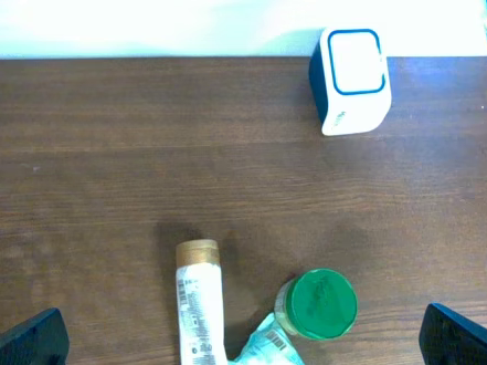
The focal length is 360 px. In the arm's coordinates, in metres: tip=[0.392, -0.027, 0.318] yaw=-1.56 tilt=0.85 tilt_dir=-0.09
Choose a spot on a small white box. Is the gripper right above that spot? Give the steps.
Small white box: pixel (349, 79)
Spot straight below the gripper: (212, 339)
Gap right in the image ≈ 0.158 m
Gap up in the image ≈ 0.311 m
Image right, in the arm's axes = (cos(yaw), sin(yaw)) = (cos(-1.56), sin(-1.56)) = (0.011, -1.000)
Image up, in the arm's axes = (-sin(yaw), cos(yaw)) = (1.000, 0.011)
Move = gap right × image right + gap up × image up = 0.158 × (0.011, -1.000) + 0.311 × (1.000, 0.011) = (0.313, -0.155) m
Goal = tip + move = (0.392, -0.027) + (0.313, -0.155) = (0.705, -0.182) m
Distance to move = √(0.313² + (-0.155)²) = 0.349 m
Lined up (within 0.02 m)? 0.349 ≥ 0.02, so no
